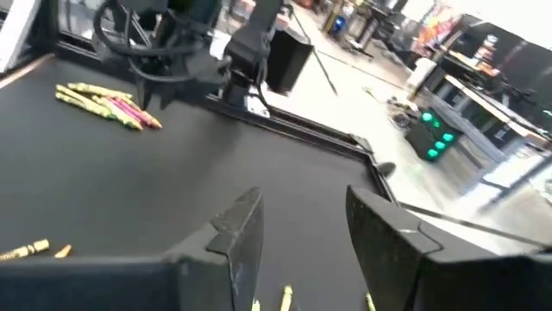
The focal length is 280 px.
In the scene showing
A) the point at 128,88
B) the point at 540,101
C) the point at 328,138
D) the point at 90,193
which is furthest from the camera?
the point at 540,101

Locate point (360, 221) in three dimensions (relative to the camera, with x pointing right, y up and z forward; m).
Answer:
(0.028, -0.022, 0.092)

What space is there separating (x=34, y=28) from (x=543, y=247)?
4.07 meters

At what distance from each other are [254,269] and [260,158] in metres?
0.46

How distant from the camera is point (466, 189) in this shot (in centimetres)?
297.4

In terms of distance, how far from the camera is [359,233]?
0.305ft

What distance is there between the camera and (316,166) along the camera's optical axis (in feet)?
1.97

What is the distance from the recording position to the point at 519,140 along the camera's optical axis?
2.66 meters

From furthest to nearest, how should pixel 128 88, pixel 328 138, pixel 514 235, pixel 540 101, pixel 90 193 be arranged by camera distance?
pixel 540 101 > pixel 514 235 > pixel 328 138 > pixel 128 88 > pixel 90 193

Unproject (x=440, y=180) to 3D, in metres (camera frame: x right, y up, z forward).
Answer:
(1.772, -0.299, 2.973)

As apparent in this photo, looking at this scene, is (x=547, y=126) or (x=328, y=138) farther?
(x=547, y=126)

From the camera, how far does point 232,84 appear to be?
59.0cm

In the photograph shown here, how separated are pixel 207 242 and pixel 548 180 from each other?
16.994 feet

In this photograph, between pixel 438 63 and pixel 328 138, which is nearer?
pixel 328 138

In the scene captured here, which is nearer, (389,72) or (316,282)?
(316,282)

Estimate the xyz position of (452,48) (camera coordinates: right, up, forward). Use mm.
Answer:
(2322, 1359, 3620)

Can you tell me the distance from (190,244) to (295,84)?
3.31m

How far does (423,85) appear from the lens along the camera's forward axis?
392.6 cm

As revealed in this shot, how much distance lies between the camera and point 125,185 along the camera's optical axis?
37.4 cm

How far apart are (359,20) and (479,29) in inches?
84.87

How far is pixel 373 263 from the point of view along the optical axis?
0.08 meters

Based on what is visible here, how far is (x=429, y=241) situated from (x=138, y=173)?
40.5 centimetres

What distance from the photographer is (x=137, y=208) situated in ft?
1.16
